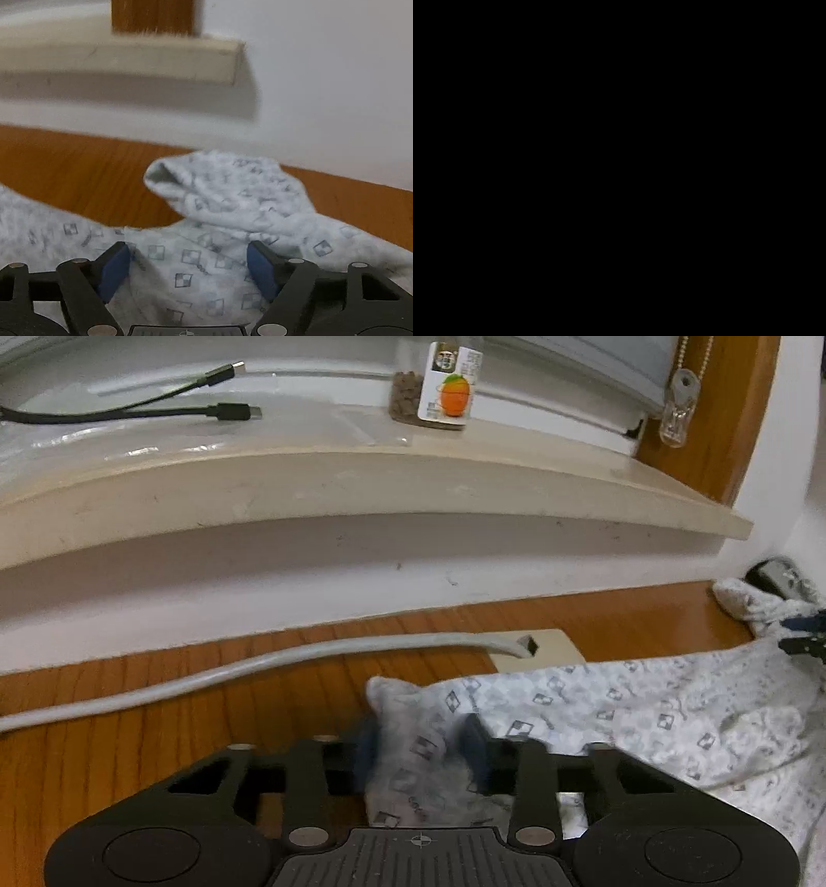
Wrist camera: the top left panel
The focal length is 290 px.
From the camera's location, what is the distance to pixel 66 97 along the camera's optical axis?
26.9 cm

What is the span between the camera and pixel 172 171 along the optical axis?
17.2 centimetres

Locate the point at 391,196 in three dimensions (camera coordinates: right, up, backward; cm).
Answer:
(19.5, -2.7, -25.8)

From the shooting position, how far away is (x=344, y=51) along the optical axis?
0.204 metres

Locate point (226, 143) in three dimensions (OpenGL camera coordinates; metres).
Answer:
(0.019, 0.023, -0.275)

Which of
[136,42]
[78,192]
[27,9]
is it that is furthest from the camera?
[27,9]

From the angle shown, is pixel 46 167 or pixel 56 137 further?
pixel 56 137

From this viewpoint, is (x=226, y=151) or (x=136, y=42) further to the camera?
(x=226, y=151)

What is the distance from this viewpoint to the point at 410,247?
8.13 inches

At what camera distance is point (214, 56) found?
192 mm

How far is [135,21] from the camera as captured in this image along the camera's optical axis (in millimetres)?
204

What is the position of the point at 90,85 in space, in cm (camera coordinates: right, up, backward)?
(-11.2, 8.2, -25.8)

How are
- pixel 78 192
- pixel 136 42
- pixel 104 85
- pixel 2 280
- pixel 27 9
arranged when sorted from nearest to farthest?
pixel 2 280 < pixel 136 42 < pixel 78 192 < pixel 104 85 < pixel 27 9

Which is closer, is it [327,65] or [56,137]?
[327,65]

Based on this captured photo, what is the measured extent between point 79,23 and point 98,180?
0.177 m

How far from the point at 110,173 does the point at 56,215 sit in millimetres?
80

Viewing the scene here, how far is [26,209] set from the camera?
0.568 feet

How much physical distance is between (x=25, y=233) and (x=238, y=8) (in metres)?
0.223

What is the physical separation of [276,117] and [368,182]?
126mm

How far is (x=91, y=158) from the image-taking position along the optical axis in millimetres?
261

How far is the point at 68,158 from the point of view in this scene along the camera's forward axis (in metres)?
0.257

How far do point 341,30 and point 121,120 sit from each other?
22.0cm

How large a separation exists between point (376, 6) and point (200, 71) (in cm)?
15.5
